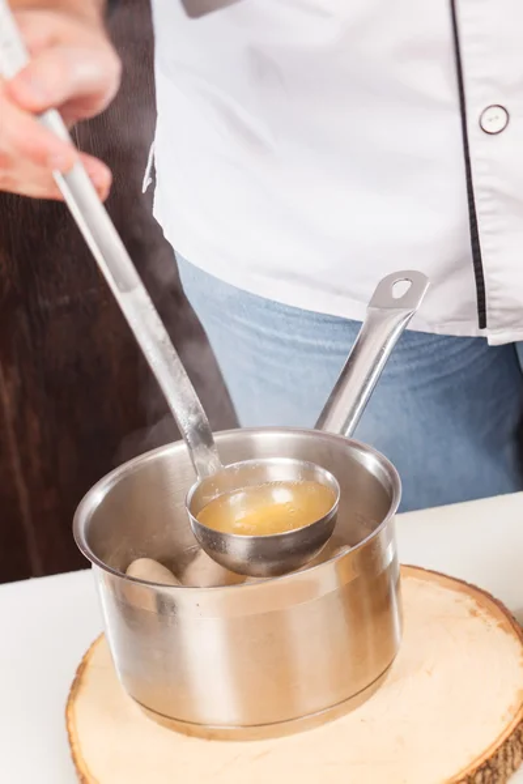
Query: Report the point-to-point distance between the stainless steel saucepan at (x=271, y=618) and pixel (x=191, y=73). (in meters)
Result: 0.474
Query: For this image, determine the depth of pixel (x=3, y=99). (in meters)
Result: 0.788
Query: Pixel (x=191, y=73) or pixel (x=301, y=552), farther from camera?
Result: pixel (x=191, y=73)
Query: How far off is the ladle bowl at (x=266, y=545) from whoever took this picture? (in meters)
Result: 0.793
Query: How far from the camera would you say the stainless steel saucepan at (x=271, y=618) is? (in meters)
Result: 0.729
